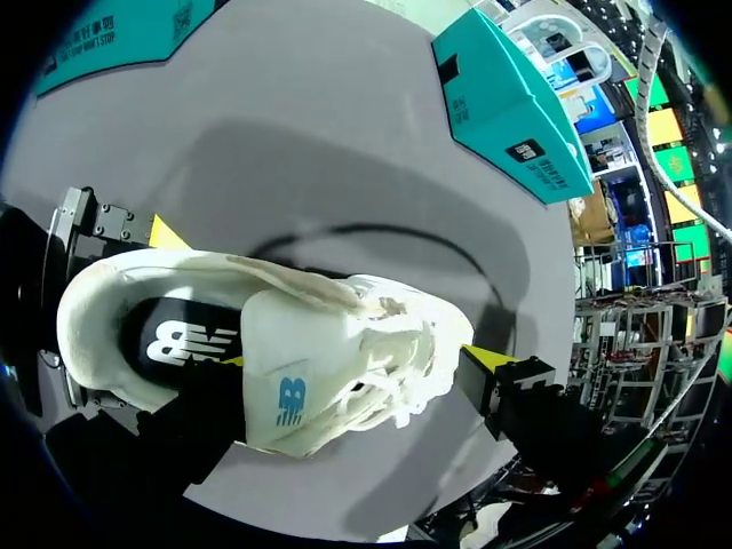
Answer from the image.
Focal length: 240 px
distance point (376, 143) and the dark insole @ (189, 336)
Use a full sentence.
A straight line from point (376, 143) to the dark insole @ (189, 336) would be 24.4 centimeters long.
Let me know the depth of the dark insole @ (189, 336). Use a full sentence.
Along the camera's viewing axis, the dark insole @ (189, 336) is 10.9 centimeters out.
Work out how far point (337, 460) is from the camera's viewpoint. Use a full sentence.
Point (337, 460) sits 18.0 centimeters from the camera.
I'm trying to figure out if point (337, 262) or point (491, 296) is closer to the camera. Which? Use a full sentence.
Between point (337, 262) and point (491, 296), the one closer to the camera is point (337, 262).
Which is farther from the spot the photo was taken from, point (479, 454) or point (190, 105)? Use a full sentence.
Out of point (479, 454) and point (190, 105), the one further from the camera is point (479, 454).
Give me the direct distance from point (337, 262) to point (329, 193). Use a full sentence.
The actual distance between point (337, 262) and point (329, 193) is close to 6.2 centimeters.
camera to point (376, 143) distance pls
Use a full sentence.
The estimated depth of point (376, 143) from the camera is 23.9 centimeters.
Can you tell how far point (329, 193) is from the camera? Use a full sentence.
Seen from the camera, point (329, 193) lies at a depth of 20.9 centimeters.
